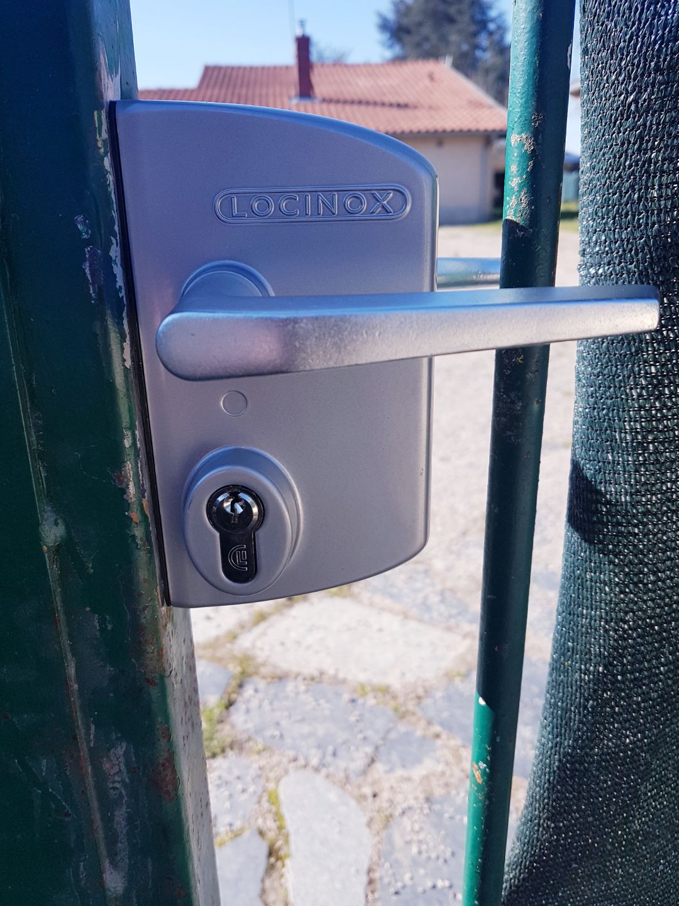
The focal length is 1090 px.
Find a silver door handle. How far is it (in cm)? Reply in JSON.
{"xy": [376, 323], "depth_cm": 31.2}
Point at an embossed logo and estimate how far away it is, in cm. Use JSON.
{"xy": [312, 204], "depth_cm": 35.7}
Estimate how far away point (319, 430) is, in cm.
37.7
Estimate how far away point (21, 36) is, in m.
0.320
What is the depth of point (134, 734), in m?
0.382
